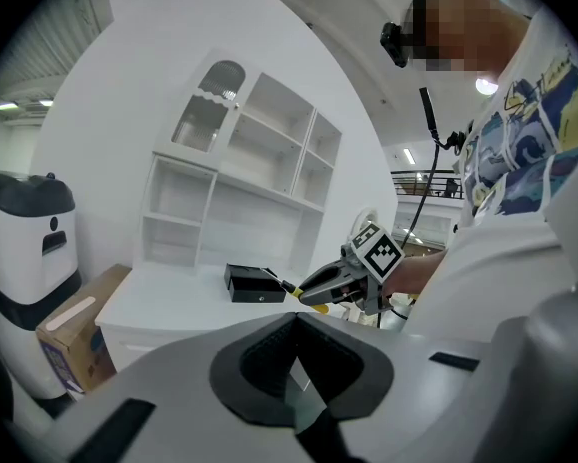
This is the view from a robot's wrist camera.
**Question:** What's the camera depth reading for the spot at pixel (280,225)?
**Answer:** approximately 1084 mm

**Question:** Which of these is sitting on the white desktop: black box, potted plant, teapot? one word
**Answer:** Box

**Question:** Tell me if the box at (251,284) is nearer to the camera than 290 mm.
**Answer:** no

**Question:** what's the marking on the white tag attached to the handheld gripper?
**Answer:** It has a black and white square fiducial-style pattern.

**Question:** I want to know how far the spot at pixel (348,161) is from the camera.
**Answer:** approximately 1331 mm

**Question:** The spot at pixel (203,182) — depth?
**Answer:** approximately 774 mm

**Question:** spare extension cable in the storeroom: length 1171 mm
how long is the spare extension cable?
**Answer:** The spare extension cable is 1171 mm long.

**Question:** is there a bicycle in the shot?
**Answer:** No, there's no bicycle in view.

